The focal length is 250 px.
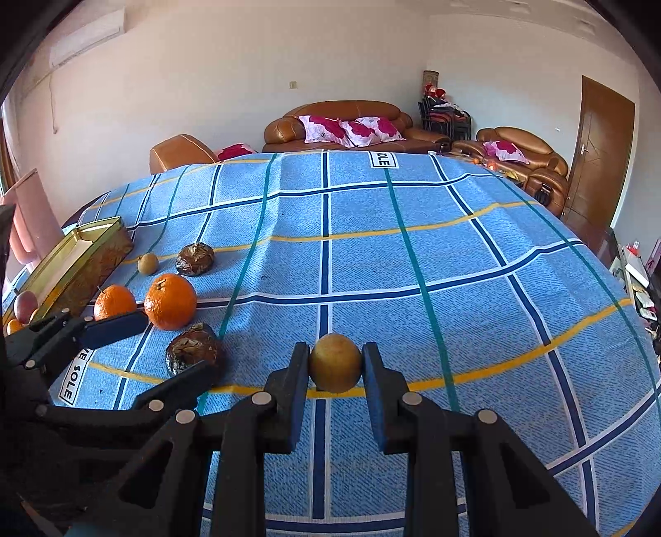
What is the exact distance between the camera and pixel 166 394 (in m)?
0.09

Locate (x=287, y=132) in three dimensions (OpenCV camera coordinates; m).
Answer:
(-0.438, -1.455, 2.088)

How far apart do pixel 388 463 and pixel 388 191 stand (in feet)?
0.89

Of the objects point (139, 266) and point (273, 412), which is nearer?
point (273, 412)

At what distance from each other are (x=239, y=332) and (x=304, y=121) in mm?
2504

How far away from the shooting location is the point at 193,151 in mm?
1054

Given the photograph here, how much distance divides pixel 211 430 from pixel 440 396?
12.4 centimetres

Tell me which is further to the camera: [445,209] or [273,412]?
[445,209]

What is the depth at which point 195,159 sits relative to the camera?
40.90 inches

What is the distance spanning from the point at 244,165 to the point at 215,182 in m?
0.05

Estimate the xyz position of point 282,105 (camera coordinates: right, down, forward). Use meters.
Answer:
(-0.547, -1.929, 2.200)

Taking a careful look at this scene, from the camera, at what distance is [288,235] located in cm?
25.5

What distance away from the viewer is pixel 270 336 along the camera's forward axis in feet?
0.56

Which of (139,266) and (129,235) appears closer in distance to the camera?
(139,266)

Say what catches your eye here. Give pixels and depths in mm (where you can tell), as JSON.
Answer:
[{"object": "purple fruit", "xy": [25, 304]}, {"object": "gold tin tray", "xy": [87, 252]}, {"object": "pink jug", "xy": [29, 223]}, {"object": "small round yellow-brown fruit", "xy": [335, 362], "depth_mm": 106}]

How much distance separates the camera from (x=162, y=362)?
153 millimetres

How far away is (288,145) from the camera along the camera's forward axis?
2.08 metres

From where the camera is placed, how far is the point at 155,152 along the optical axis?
3.388 ft
